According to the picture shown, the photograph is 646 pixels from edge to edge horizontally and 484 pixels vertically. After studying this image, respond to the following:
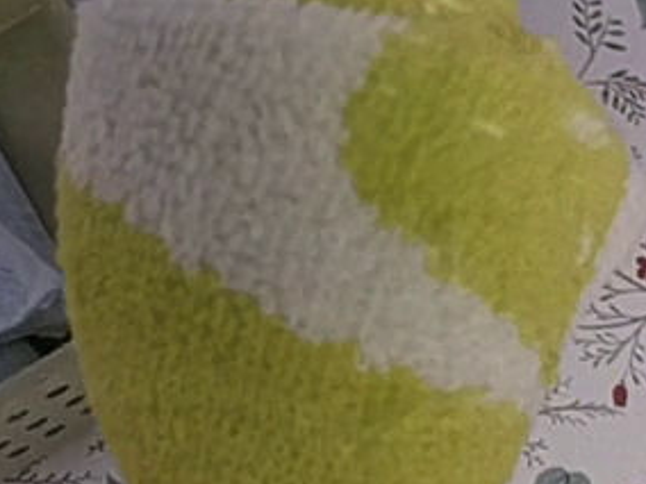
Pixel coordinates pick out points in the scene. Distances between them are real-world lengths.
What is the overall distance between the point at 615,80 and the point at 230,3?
28.6 cm

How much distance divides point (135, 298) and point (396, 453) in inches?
0.97

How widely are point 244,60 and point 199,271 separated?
0.017 meters

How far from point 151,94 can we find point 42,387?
17.1cm

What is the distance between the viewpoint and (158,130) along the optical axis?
61mm

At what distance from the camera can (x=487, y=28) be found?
2.55 inches

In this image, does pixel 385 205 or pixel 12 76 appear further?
pixel 12 76

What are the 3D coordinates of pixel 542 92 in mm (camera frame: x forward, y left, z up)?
(61, -18, 12)

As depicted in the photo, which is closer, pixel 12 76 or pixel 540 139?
pixel 540 139

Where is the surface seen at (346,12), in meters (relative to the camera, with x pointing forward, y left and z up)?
(0.060, -0.002, 0.018)

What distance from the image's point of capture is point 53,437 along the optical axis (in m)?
0.248

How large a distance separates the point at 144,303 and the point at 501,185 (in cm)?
3.0

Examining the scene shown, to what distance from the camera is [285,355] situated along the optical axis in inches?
2.34

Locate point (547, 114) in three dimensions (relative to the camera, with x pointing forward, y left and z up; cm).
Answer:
(6.0, -1.8, 1.0)

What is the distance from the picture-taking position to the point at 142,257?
0.062 metres

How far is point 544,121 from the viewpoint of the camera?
6.0cm

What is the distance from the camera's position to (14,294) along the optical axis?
22.6cm

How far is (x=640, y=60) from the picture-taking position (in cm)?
31.2

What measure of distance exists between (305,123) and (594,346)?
236 mm

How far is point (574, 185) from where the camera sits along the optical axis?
62 millimetres

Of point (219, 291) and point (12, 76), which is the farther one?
point (12, 76)
